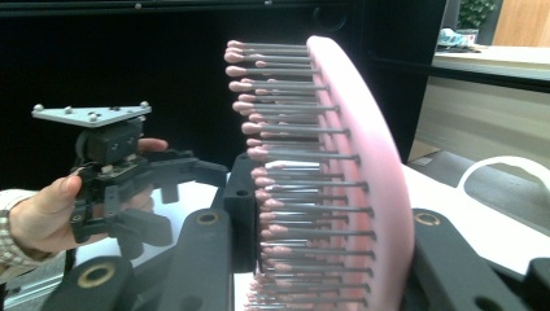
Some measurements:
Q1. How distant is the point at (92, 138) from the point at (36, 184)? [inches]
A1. approximately 45.6 in

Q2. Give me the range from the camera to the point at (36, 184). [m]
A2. approximately 1.098 m

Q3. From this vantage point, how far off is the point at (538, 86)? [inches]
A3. approximately 33.1 in

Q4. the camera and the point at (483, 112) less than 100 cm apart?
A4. nope

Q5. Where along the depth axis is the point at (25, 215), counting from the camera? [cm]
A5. approximately 27.5 cm

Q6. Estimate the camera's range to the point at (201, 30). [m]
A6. approximately 1.196 m

